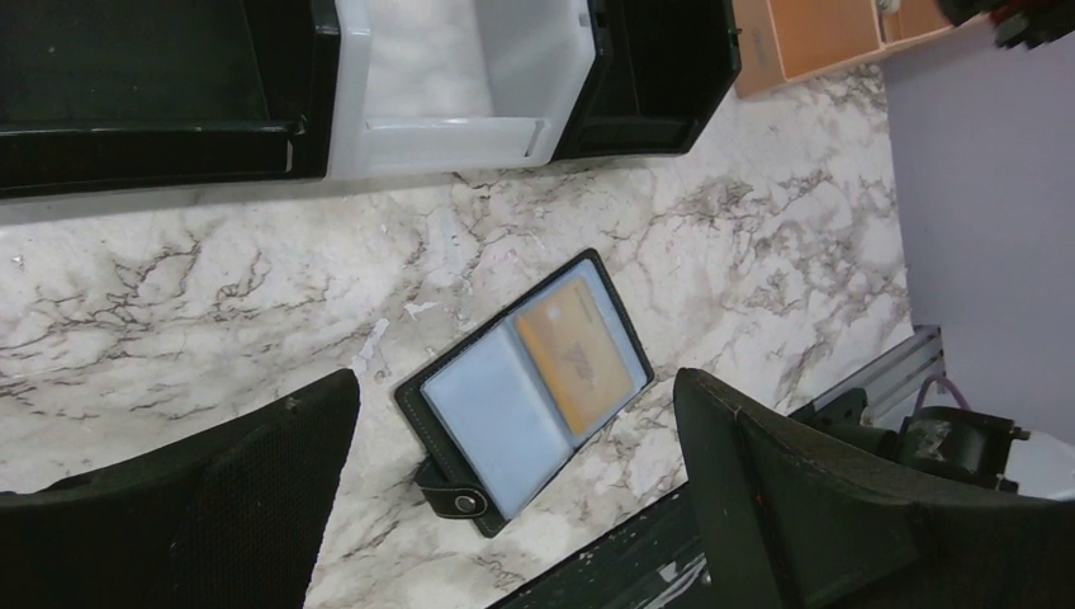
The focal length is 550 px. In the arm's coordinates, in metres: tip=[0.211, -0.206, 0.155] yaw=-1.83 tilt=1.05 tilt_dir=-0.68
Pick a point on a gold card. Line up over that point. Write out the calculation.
Gold card: at (566, 335)
Spot straight below the gripper: (348, 359)
Error right in the picture: about 0.127 m
Error up in the picture: about 0.012 m
Picture right, in the arm's axes = (cos(yaw), sin(yaw)) = (cos(-1.83), sin(-1.83)) = (-0.256, -0.967)
Picture up, in the arm's axes = (-sin(yaw), cos(yaw)) = (0.967, -0.256)
Move = error right * picture right + error up * picture up = 0.127 * (-0.256, -0.967) + 0.012 * (0.967, -0.256) = (-0.021, -0.126) m
New position = tip + move = (0.211, -0.206) + (-0.021, -0.126) = (0.190, -0.332) m
Length of the move = sqrt((-0.021)^2 + (-0.126)^2) = 0.128 m
Lined up before the move (within 0.02 m)? 0.128 >= 0.02, so no
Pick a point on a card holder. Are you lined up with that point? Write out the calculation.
Card holder: at (512, 399)
Spot straight below the gripper: (348, 359)
Error right in the picture: about 0.090 m
Error up in the picture: about -0.024 m
Picture right, in the arm's axes = (cos(yaw), sin(yaw)) = (cos(-1.83), sin(-1.83)) = (-0.256, -0.967)
Picture up, in the arm's axes = (-sin(yaw), cos(yaw)) = (0.967, -0.256)
Move = error right * picture right + error up * picture up = 0.090 * (-0.256, -0.967) + (-0.024) * (0.967, -0.256) = (-0.046, -0.081) m
New position = tip + move = (0.211, -0.206) + (-0.046, -0.081) = (0.165, -0.287) m
Length of the move = sqrt((-0.046)^2 + (-0.081)^2) = 0.093 m
Lined up (within 0.02 m)? 0.093 >= 0.02, so no
